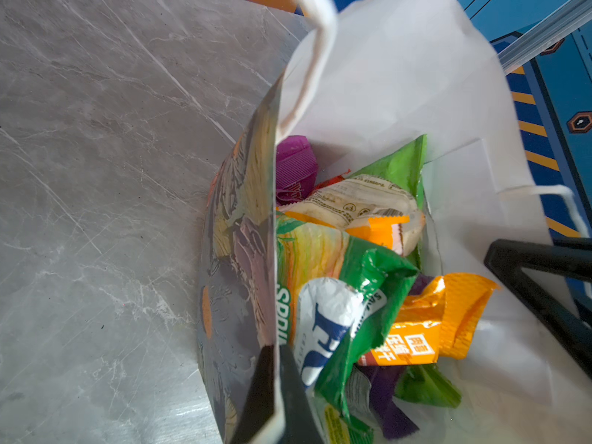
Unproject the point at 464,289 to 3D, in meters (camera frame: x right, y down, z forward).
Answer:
(0.084, 0.032, 0.133)

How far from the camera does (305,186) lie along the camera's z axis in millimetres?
250

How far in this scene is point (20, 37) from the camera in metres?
0.284

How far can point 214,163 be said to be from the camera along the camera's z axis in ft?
1.148

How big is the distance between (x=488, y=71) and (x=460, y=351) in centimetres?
14.1

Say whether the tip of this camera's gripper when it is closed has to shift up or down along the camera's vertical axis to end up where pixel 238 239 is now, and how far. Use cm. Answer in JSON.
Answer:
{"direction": "up", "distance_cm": 4.1}

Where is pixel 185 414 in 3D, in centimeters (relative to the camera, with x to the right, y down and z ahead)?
(-12.6, 20.5, 27.7)

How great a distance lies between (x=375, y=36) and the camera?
0.456 ft

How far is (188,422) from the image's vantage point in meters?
0.276

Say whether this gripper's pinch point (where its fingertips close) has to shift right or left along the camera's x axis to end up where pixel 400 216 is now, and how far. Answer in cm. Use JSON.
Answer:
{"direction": "right", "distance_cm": 6.1}

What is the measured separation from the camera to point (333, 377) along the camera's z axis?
11.6 centimetres

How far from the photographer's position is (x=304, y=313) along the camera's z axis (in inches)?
4.53

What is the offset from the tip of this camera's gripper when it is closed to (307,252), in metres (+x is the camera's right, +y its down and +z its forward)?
(0.013, -0.036, 0.026)

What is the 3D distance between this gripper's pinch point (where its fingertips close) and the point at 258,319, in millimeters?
17

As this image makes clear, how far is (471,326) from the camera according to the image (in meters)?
0.136

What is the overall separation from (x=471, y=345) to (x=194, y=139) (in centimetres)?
36.1

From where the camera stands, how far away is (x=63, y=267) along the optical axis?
0.257 metres

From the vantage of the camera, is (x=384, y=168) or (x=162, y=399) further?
(x=162, y=399)

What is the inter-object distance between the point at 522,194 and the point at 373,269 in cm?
10.7

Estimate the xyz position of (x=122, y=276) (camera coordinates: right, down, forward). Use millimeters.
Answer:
(-204, 60, 278)

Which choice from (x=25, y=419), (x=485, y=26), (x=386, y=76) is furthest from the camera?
(x=485, y=26)

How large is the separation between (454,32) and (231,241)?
0.155 meters

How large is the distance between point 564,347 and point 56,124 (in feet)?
1.564

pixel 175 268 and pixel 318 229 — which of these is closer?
pixel 318 229

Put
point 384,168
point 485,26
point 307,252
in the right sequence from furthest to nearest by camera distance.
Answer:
point 485,26
point 384,168
point 307,252

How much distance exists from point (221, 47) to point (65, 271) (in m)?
0.371

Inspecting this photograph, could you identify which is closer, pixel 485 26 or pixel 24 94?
pixel 24 94
